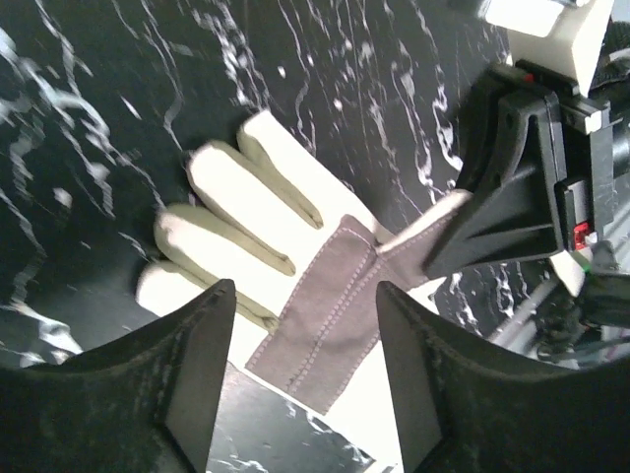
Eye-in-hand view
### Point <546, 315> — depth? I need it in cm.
Maybe 42.6 centimetres.

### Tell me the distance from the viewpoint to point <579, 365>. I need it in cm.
Close to 47.2 centimetres.

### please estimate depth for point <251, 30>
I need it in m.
Approximately 0.248 metres.

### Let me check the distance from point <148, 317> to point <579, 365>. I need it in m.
0.510 metres or so.

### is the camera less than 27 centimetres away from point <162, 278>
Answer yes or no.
Yes

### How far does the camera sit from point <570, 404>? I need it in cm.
4.3 centimetres, roughly.

